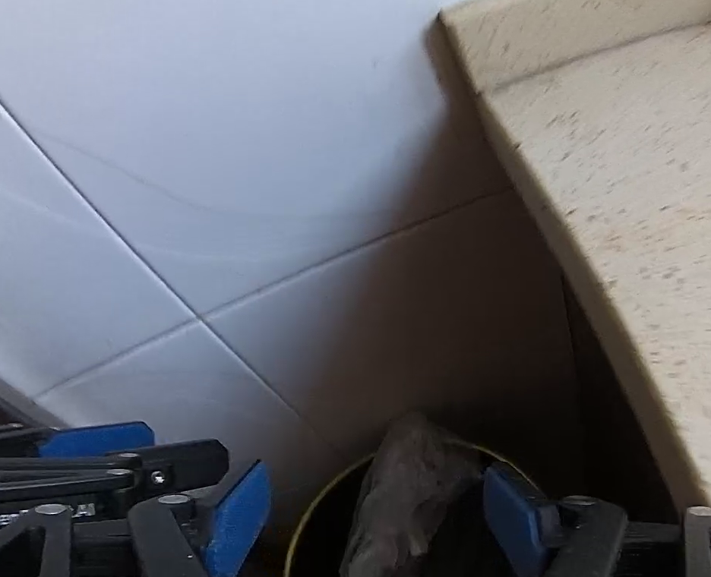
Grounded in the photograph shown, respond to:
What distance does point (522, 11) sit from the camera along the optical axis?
0.707ft

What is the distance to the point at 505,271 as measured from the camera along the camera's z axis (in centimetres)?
33.4

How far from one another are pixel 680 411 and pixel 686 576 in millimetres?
99

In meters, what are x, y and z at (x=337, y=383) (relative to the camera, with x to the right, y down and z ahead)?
(-0.013, 0.065, 0.386)

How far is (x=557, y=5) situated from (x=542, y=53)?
2.4 cm

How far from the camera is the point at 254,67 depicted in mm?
229

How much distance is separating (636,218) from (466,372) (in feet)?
0.76

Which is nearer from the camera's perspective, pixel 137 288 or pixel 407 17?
pixel 407 17

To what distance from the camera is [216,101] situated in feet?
0.78

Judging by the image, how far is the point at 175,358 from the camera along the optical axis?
0.34 meters

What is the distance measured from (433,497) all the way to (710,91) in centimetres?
32.3

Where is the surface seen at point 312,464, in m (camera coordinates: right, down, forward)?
(-0.037, 0.147, 0.458)

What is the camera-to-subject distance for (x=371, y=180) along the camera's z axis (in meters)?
0.28

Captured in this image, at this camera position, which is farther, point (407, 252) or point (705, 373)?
point (407, 252)

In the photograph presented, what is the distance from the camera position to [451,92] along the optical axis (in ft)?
0.82

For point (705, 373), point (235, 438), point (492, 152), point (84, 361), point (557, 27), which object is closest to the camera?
point (705, 373)

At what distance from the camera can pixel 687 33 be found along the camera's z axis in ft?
0.73

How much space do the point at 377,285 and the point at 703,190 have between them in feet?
0.63

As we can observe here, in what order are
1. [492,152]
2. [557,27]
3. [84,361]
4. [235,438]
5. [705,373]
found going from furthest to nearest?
[235,438]
[84,361]
[492,152]
[557,27]
[705,373]

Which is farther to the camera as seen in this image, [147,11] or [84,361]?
[84,361]

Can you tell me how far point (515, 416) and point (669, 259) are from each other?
0.31 metres

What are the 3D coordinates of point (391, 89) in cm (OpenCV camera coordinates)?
(1.5, -9.1, 24.5)

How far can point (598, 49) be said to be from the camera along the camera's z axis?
0.22 meters
